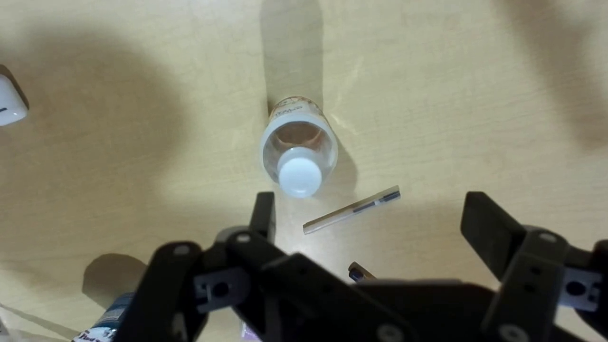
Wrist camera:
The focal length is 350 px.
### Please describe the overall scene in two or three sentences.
The view looks down on a light wood-toned surface where a translucent bottle with a white cap stands near a slender silver and white pen-like object. The black jaws of a gripper extend into the lower part of the frame, partly hiding other items. Soft shadows fall across the surface, and a white object is partly visible at the left edge.

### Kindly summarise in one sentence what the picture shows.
The picture shows a black gripper above a light wood-toned surface holding a white-capped bottle, a slender pen-like object and a few partly visible items.

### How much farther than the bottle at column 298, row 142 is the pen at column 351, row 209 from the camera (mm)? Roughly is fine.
By about 207 millimeters.

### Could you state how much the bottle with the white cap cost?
The photo cannot show its price.

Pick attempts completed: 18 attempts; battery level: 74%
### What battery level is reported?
74%

